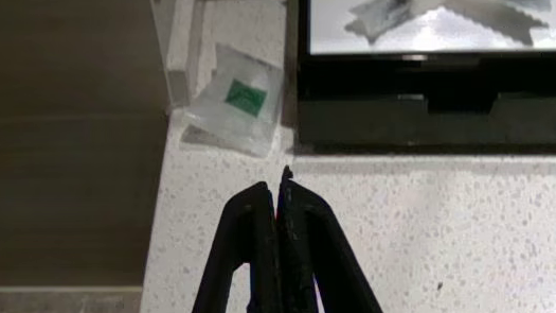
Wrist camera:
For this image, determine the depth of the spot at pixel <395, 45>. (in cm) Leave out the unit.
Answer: 49.0
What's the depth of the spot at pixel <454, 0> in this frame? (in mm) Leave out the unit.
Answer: 512
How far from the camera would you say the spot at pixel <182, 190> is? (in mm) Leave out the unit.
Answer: 497
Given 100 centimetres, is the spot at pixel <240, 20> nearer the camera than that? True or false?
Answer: true
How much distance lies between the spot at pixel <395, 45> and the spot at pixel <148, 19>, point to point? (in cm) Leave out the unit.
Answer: 17.1
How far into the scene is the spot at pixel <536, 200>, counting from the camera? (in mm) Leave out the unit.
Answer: 479
